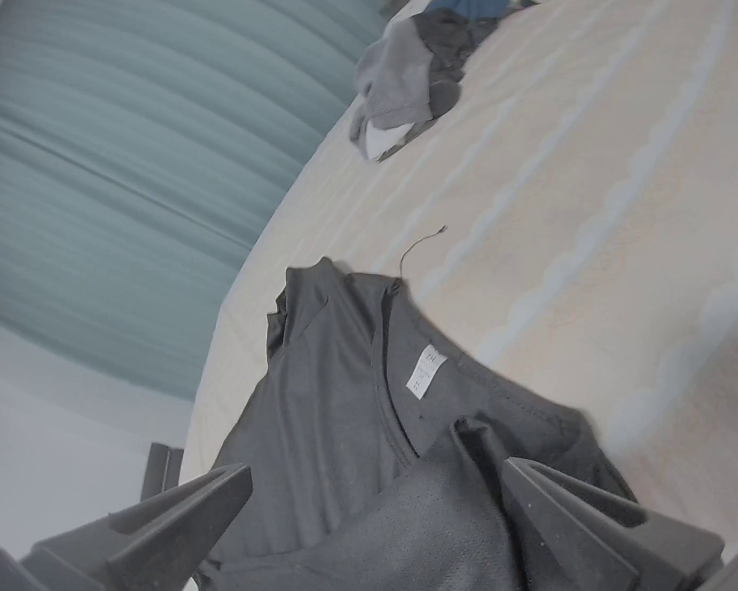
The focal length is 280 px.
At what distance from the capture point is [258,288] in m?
0.735

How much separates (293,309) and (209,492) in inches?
13.69

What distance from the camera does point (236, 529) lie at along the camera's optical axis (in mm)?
262

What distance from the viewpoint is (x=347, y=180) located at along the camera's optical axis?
1.662 feet

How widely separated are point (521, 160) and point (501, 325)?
0.445ft

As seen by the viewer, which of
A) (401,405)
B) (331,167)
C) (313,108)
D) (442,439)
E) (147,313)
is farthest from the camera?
(147,313)

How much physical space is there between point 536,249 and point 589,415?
98 millimetres

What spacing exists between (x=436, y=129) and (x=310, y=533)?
44.5 centimetres

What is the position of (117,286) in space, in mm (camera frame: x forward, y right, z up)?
(1488, -1697, 109)

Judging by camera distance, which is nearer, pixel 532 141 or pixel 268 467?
pixel 532 141

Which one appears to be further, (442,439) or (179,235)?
(179,235)

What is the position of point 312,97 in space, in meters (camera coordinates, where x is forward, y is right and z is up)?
(1.306, -0.293, 1.052)

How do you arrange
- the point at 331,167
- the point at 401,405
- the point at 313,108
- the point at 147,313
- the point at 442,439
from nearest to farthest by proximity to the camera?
the point at 442,439 < the point at 401,405 < the point at 331,167 < the point at 313,108 < the point at 147,313

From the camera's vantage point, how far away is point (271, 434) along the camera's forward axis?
29.3 cm

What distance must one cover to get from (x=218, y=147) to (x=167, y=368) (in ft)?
5.849

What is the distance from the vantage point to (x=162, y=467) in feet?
5.192

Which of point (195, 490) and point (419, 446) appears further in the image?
point (419, 446)

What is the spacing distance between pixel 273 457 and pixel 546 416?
0.278 meters

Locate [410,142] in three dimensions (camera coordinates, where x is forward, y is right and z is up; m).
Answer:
(0.361, 0.057, 0.211)

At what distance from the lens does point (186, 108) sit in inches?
44.70

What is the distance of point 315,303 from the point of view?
1.160 ft

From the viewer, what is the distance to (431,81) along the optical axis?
1.014 ft

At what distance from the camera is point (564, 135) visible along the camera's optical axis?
16.4 centimetres
